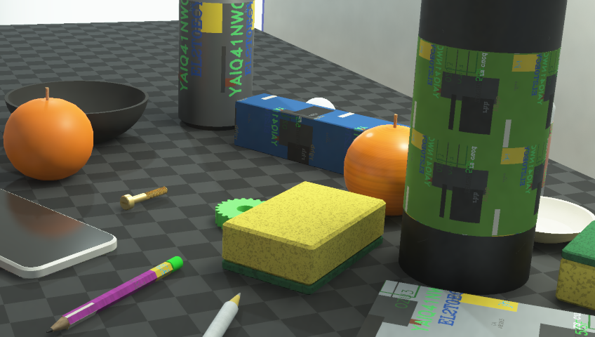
viewer distance to the sponge at column 303, row 236 (centimetres) = 56.6
which farther the pencil at column 116, row 295 vs the bolt at column 131, row 201 = bolt
camera range to pixel column 215, row 51 (centimetres) = 87.0
